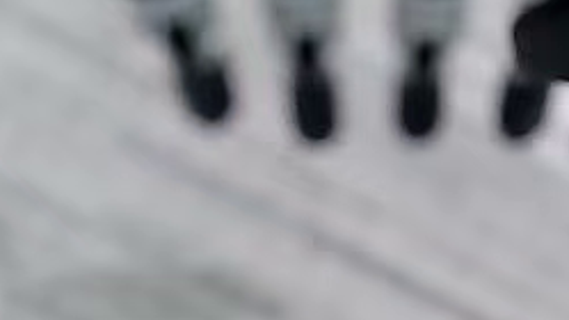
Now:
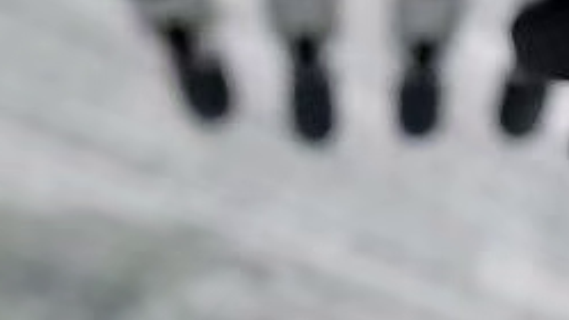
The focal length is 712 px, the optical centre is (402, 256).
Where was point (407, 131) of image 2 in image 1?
on the gripper
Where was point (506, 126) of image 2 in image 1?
on the gripper
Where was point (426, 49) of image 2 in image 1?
on the gripper
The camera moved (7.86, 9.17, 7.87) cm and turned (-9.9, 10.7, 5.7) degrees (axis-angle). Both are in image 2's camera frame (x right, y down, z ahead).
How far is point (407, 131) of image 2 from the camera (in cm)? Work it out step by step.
Same point in image 1: it moves with the camera, so can't triangulate
Depth ≈ 19.0 cm
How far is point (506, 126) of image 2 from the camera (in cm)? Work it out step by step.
Same point in image 1: it moves with the camera, so can't triangulate
Depth ≈ 18.5 cm
